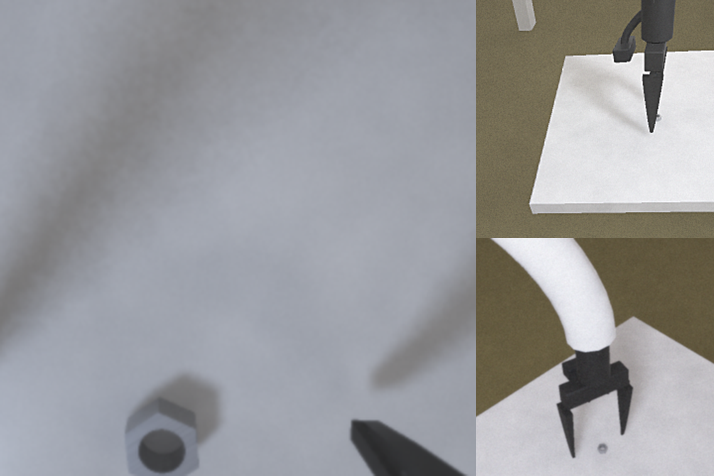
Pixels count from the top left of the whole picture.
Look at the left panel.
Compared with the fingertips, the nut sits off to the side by 0.4 cm to the right.
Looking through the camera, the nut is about 13.7 cm away.
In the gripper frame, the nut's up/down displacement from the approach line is 1.1 cm down.
